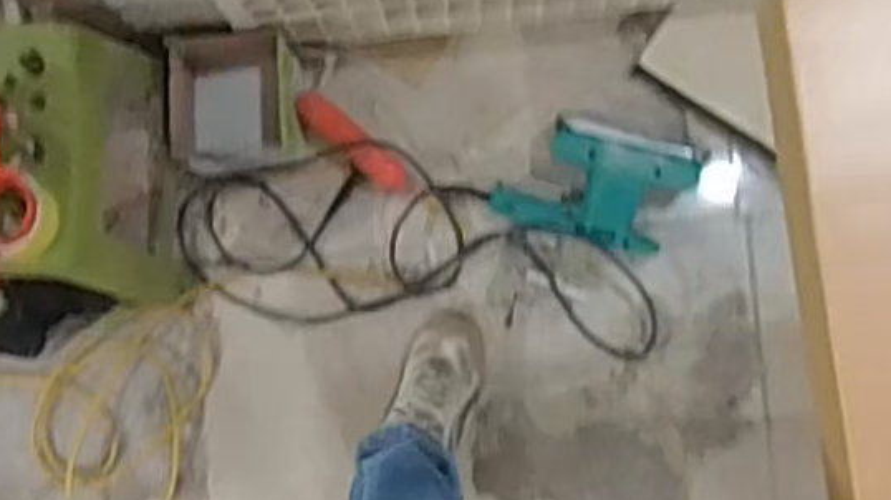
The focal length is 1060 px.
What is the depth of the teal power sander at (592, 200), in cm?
126.6
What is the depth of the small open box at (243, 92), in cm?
129.3
